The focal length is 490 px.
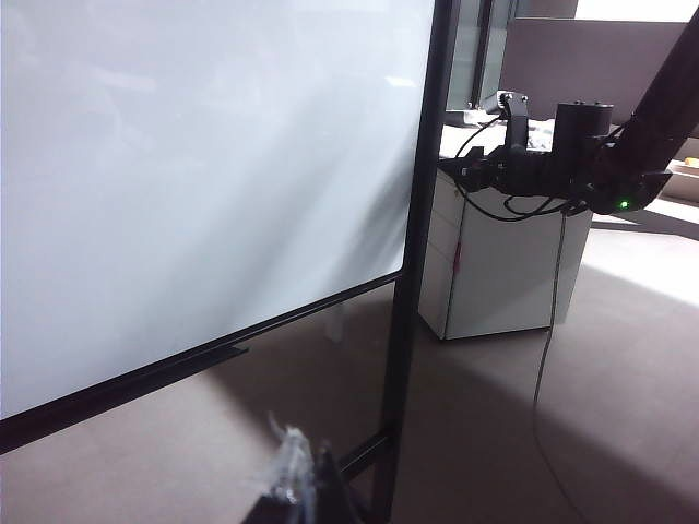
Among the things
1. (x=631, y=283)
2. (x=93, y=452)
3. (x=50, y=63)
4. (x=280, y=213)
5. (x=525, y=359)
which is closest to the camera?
(x=50, y=63)

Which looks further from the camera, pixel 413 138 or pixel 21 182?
pixel 413 138

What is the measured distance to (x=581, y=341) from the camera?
1901 millimetres

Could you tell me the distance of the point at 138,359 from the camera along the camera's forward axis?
497 millimetres

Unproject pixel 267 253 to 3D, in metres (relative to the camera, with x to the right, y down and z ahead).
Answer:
(-0.105, -0.011, 0.568)

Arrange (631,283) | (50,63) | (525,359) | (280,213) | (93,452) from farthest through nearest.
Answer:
1. (631,283)
2. (525,359)
3. (93,452)
4. (280,213)
5. (50,63)

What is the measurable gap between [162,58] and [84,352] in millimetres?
271

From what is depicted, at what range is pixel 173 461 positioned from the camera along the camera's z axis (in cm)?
127.3

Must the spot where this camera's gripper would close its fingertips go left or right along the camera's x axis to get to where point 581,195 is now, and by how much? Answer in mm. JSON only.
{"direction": "right", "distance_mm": 265}

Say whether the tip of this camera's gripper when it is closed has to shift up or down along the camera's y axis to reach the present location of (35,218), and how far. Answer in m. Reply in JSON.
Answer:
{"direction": "up", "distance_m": 0.073}

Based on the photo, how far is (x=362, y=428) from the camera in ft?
4.676

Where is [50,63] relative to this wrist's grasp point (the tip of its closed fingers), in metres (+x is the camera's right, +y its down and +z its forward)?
(-0.219, -0.186, 0.273)

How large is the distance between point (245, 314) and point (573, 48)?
4.393ft

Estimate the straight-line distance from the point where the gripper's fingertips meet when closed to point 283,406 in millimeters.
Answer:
1460

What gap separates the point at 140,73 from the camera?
412mm

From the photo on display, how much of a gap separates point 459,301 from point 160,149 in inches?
57.03

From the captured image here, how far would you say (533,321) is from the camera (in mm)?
1930

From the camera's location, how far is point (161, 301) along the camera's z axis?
1.621ft

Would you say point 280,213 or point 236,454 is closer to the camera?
point 280,213

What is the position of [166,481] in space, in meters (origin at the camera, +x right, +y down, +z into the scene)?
(-0.468, 0.533, 1.214)

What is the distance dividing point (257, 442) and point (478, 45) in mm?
2752

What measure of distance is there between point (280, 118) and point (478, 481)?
42.53 inches

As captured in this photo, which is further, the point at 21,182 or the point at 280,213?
the point at 280,213

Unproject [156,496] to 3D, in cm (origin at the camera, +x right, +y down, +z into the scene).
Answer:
(-47.6, 54.9, 117.5)

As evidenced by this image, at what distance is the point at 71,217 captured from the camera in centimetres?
41.3

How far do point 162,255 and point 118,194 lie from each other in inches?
2.87

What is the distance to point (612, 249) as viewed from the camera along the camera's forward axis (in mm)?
2813
